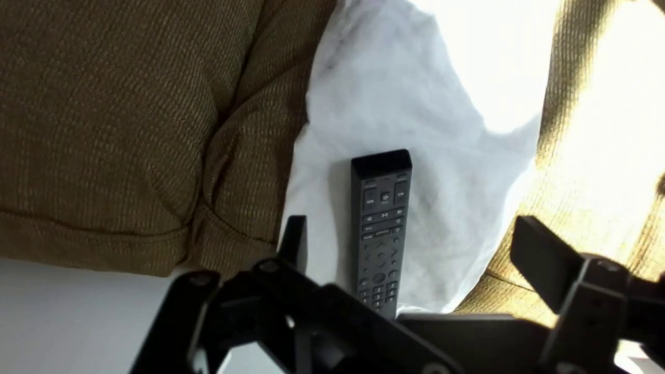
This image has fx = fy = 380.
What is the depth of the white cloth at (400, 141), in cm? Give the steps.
Physical size ~ 18.0 cm
Edges: (305, 125), (532, 164)
Apparent size = sqrt((532 - 305)**2 + (164 - 125)**2) = 230 px
Depth = focal length * physical size / apparent size = 380 * 18.0 / 230 = 29.7 cm
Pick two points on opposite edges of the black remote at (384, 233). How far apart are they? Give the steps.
Physical size ~ 4.4 cm
Edges: (351, 233), (404, 233)
Apparent size = 404 - 351 = 53 px
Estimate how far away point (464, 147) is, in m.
0.29
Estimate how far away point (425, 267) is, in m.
0.34
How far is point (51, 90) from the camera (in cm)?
26.8
